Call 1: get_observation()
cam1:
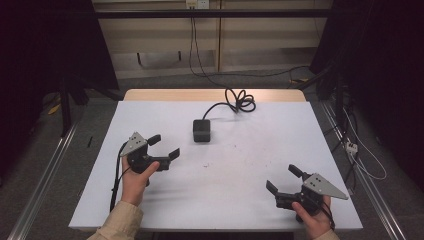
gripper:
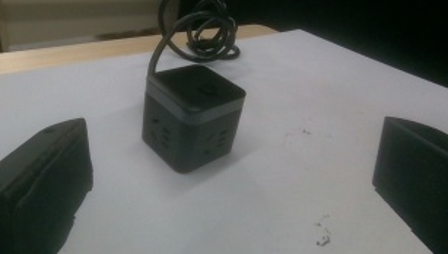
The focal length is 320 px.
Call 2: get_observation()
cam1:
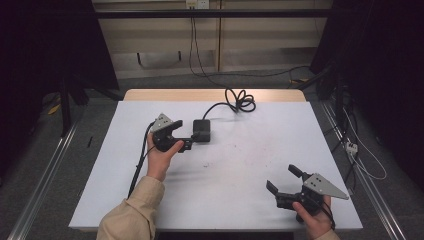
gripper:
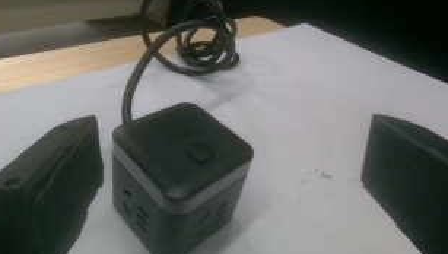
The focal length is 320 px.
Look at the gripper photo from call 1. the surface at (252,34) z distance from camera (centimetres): 62.3
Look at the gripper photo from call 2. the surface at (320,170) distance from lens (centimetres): 26.3
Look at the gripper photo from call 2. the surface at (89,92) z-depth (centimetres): 28.2
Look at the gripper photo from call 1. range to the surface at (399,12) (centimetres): 71.2
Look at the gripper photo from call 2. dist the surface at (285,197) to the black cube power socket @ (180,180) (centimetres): 11.0
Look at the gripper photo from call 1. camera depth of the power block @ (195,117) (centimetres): 21.0
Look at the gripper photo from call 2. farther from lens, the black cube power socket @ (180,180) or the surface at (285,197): surface at (285,197)
